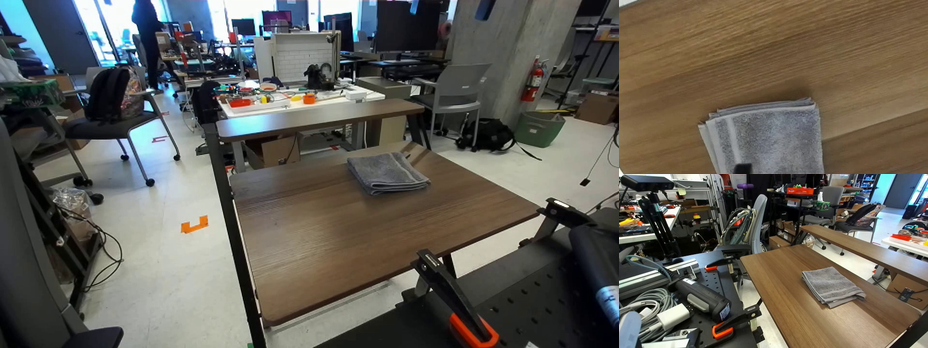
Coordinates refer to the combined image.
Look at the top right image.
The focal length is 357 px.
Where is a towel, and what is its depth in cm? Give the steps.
Pixel: (781, 150)
Opposite edges: (712, 160), (821, 143)
Span in pixels = sqrt((821 - 712)^2 + (160 - 143)^2) = 110 px
True span: about 17.3 cm
Depth = focal length * true span / span in pixels = 357 * 17.3 / 110 = 56.1 cm
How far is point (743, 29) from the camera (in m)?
0.483
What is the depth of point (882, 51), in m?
0.511
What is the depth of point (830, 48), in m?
0.502
